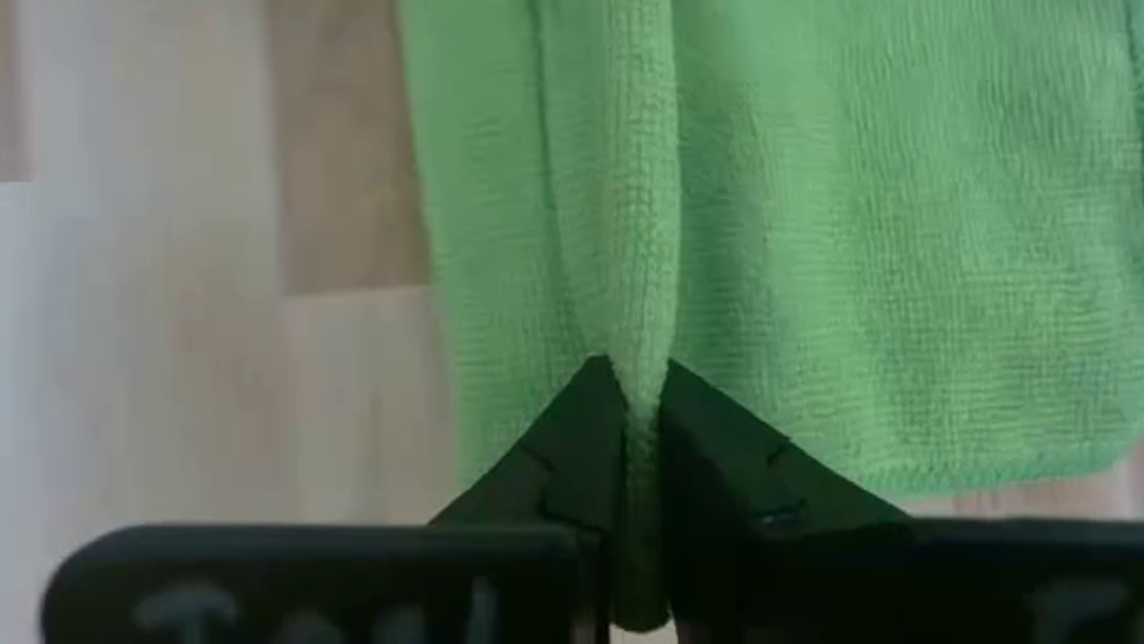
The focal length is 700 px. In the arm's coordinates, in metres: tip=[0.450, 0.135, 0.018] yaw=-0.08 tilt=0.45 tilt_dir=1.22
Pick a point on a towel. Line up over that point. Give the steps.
Towel: pixel (625, 336)
Where the gripper would land: (626, 380)
Gap right in the picture: about -0.004 m
Gap up in the picture: about 0.007 m
Picture right, in the arm's axes = (cos(yaw), sin(yaw)) = (cos(-0.08), sin(-0.08)) = (0.997, -0.080)
Picture up, in the arm's axes = (-sin(yaw), cos(yaw)) = (0.080, 0.997)
Move = gap right * picture right + gap up * picture up = -0.004 * (0.997, -0.080) + 0.007 * (0.080, 0.997) = (-0.003, 0.007) m
Goal = tip + move = (0.450, 0.135) + (-0.003, 0.007) = (0.447, 0.142) m
Distance to move = sqrt((-0.003)^2 + 0.007^2) = 0.008 m
Lined up before the move (within 0.02 m)? 0.008 < 0.02, so yes
